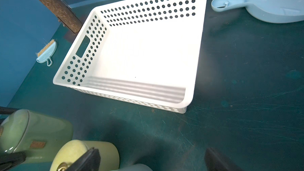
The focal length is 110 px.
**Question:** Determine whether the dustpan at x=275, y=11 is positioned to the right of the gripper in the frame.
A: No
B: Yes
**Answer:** B: Yes

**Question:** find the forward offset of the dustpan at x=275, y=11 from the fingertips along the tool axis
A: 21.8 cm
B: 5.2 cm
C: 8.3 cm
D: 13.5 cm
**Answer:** A: 21.8 cm

